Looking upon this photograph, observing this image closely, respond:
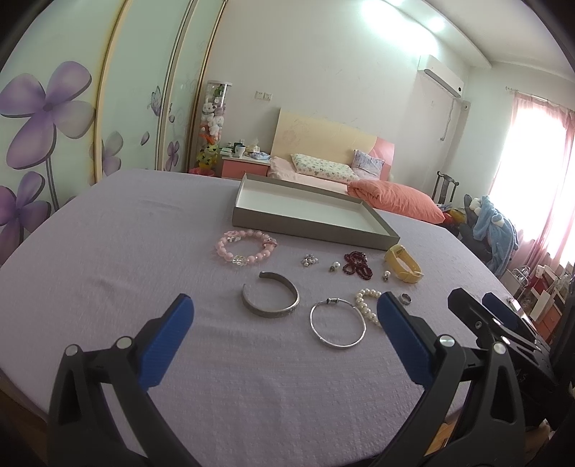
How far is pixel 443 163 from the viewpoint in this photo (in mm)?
2682

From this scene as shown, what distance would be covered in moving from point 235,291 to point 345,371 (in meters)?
0.15

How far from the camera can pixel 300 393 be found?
0.15 meters

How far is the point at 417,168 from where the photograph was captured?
2.67 m

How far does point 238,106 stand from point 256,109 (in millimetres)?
194

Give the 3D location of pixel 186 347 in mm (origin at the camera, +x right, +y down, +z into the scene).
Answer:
(-89, 102, 164)

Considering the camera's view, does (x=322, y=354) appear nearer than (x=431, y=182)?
Yes

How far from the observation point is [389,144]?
2.40m

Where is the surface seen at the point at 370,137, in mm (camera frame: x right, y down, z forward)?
(1003, -1153, 2316)

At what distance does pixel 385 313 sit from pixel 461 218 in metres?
2.68

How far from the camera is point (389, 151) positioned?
2422 millimetres

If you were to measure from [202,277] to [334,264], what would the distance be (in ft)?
0.61

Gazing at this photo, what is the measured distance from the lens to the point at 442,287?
0.35m

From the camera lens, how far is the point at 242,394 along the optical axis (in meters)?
0.14

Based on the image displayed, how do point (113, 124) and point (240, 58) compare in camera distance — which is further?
point (240, 58)

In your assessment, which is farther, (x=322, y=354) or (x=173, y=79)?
(x=173, y=79)

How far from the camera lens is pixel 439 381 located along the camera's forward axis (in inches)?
1.73

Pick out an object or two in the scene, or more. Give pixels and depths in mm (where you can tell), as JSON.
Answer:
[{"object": "thin silver bangle", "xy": [338, 322]}, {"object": "pink bead bracelet", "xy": [245, 246]}, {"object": "lilac-covered table", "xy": [108, 252], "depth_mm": 226}, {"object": "silver cuff", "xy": [270, 300], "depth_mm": 244}, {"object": "grey tray", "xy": [381, 235], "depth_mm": 397}]
